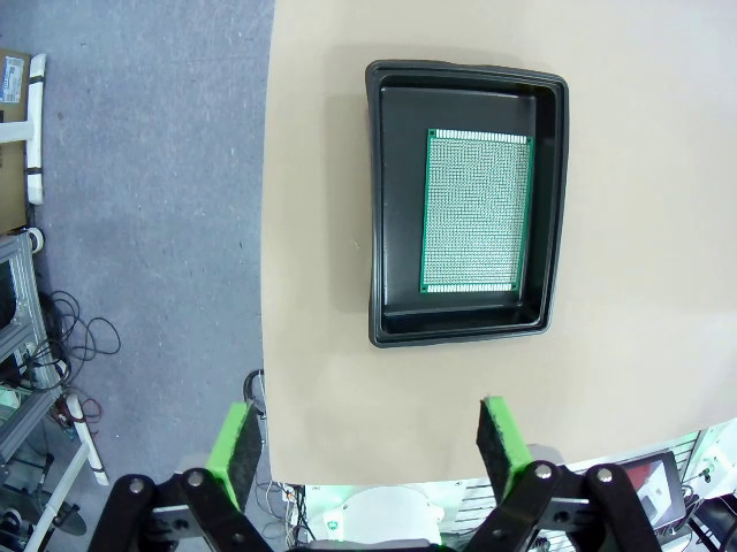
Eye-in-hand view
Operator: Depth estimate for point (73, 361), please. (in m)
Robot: 1.251m
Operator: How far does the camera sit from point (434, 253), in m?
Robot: 0.299m
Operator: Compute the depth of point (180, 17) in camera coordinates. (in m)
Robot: 0.909m
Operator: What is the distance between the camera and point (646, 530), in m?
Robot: 0.067m
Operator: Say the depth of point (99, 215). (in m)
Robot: 1.086m
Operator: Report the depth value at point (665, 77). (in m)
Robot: 0.264m
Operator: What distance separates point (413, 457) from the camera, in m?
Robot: 0.368m
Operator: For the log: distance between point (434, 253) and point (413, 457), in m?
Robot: 0.200m
